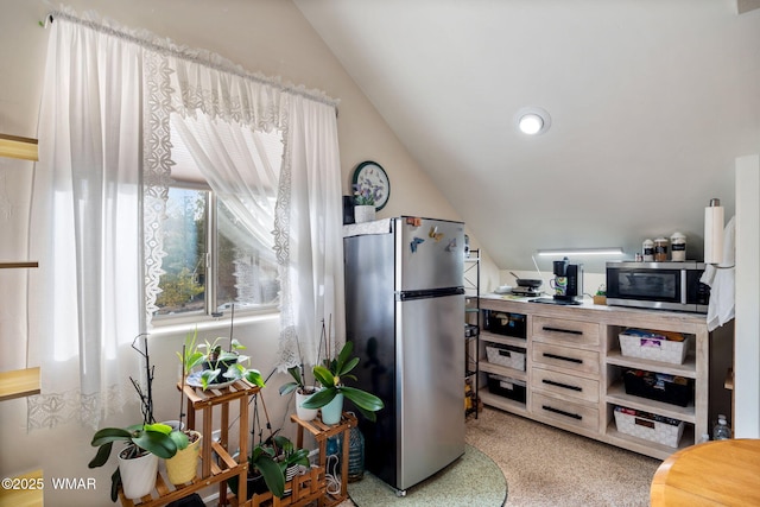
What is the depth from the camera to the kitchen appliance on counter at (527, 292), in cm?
316.0
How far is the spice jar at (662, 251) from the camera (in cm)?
246.3
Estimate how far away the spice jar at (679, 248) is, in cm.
238.3
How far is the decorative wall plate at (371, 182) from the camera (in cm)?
265.2
